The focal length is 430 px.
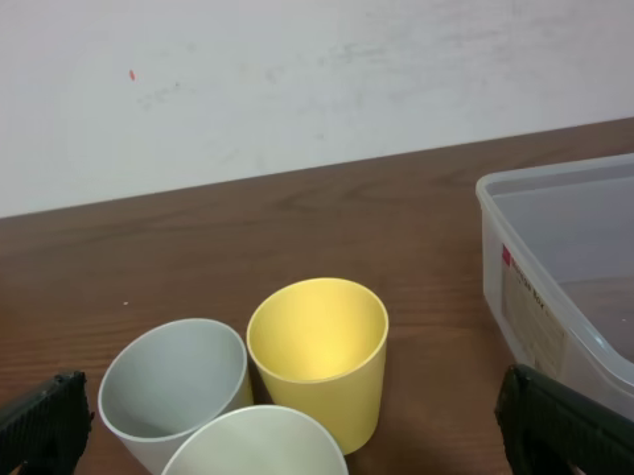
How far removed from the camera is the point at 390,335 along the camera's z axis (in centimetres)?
33.2

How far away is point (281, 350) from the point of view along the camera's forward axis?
0.265 m

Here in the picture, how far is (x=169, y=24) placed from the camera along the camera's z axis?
0.513 metres

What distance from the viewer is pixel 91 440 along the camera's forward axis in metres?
0.280

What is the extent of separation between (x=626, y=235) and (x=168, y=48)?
517mm

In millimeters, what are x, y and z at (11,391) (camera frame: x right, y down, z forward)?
(-247, 124, 325)

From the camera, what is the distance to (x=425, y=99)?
571 mm

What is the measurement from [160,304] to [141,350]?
162mm

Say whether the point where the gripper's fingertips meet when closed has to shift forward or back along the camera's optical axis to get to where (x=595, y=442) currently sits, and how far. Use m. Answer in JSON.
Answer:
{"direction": "back", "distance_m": 0.026}

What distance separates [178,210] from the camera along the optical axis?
564 millimetres

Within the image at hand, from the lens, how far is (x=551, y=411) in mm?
79

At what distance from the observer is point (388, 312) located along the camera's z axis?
35.3cm

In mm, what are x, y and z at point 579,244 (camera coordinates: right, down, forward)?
(194, 6, 333)

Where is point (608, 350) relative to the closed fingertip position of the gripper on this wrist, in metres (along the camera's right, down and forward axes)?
(0.131, 0.014, 0.095)

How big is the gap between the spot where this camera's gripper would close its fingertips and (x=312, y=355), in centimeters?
19.3

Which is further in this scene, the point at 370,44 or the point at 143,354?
the point at 370,44

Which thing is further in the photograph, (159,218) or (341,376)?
(159,218)

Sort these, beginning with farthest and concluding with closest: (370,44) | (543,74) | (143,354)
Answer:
(543,74) → (370,44) → (143,354)

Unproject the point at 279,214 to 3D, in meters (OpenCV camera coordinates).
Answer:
(-0.046, -0.028, 0.515)

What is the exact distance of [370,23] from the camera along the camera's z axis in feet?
1.695

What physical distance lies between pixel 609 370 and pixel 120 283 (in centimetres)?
41.3

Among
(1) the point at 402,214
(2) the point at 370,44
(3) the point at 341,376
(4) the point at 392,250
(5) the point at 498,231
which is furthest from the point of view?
(2) the point at 370,44

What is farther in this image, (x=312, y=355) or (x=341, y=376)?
(x=312, y=355)

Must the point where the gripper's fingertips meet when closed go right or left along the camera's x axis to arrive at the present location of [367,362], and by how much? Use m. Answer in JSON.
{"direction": "right", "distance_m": 0.033}

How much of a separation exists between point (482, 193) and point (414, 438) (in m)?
0.163

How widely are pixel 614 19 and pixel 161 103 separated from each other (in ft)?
1.871

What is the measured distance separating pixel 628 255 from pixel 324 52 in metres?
0.383
